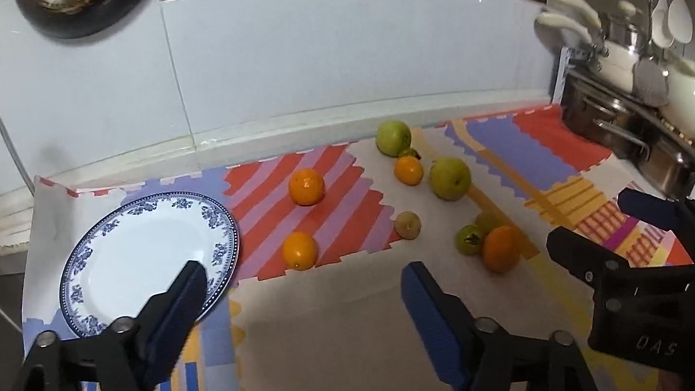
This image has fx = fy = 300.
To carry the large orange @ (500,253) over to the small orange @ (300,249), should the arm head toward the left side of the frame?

yes

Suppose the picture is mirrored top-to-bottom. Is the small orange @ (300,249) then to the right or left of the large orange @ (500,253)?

left

